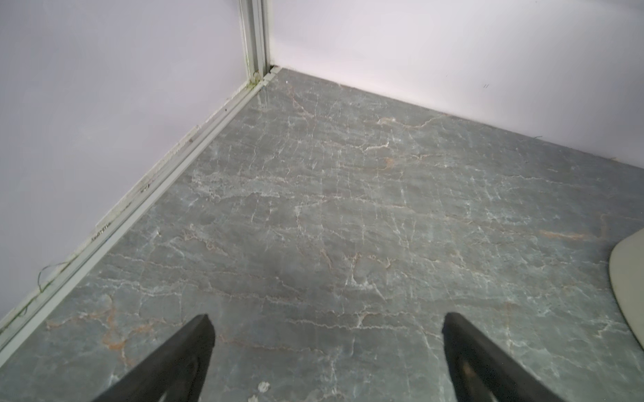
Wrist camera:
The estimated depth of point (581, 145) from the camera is 38 centimetres.
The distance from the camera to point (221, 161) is 28 centimetres.
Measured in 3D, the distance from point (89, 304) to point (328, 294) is 18 centimetres.
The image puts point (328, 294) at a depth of 20 centimetres.
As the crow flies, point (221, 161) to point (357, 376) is 24 centimetres.
